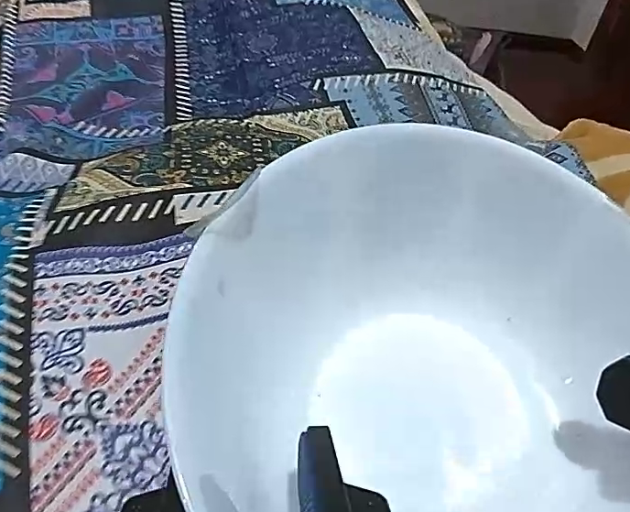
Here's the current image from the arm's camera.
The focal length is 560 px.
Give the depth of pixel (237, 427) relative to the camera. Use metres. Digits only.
0.110

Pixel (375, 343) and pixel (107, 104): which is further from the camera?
pixel (107, 104)

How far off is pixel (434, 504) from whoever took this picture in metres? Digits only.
0.138

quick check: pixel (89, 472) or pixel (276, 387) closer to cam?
pixel (276, 387)

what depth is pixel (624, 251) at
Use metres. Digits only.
0.150

